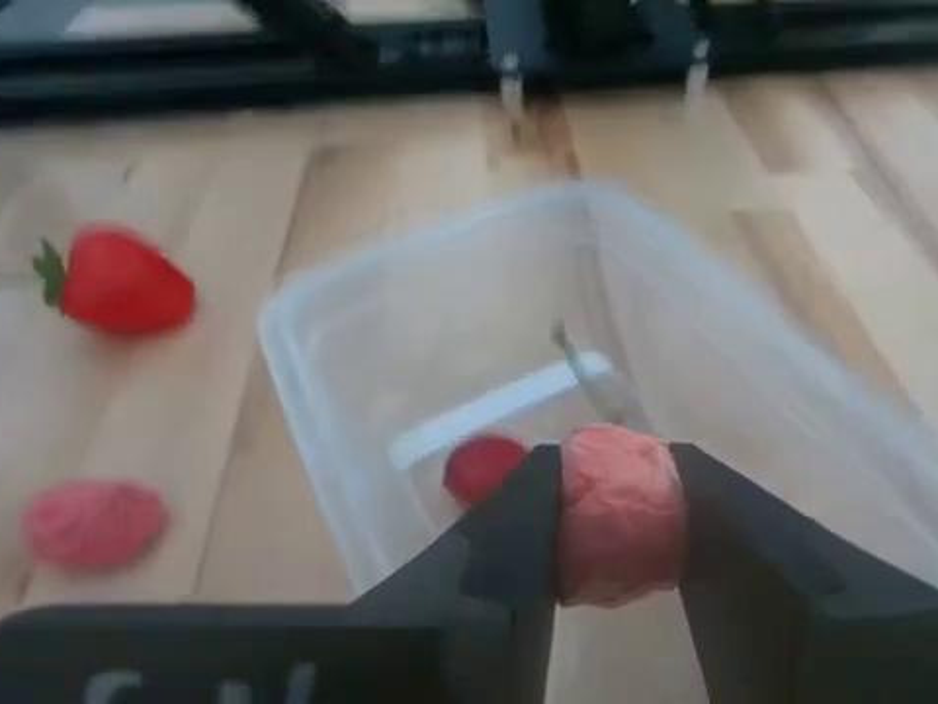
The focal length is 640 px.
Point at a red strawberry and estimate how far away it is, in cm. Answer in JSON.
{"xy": [124, 292], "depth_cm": 22.9}
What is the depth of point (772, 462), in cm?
20.1
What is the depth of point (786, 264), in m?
0.27
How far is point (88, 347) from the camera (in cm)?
23.9
